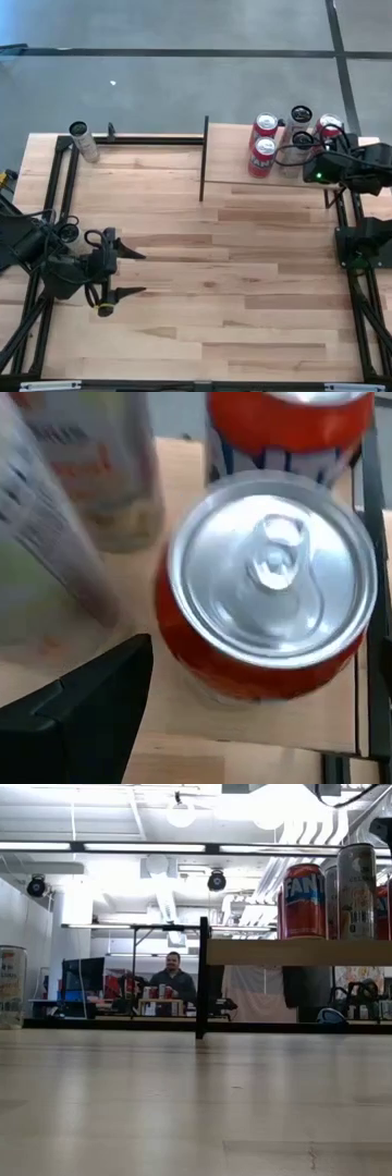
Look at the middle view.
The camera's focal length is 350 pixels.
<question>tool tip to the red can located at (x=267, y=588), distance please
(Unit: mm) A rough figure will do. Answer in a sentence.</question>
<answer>Distance from the claw tips to the red can located at (x=267, y=588) is estimated at 25 millimetres.</answer>
